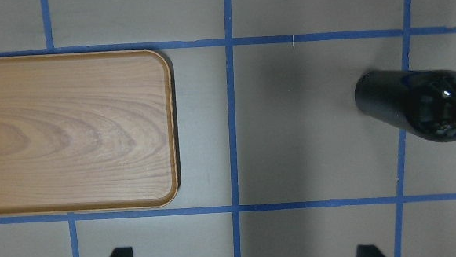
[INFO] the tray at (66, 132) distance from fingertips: 41.9 cm
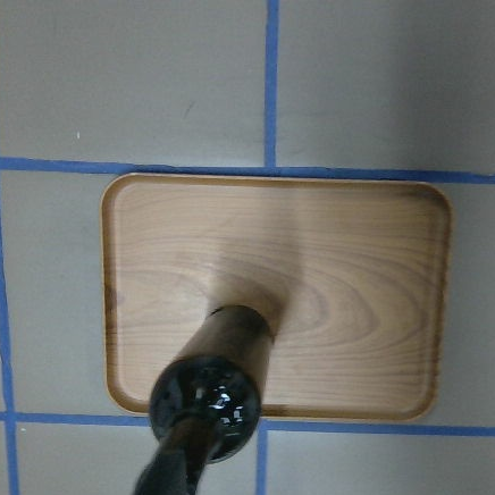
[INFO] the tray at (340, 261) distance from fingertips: 32.7 cm
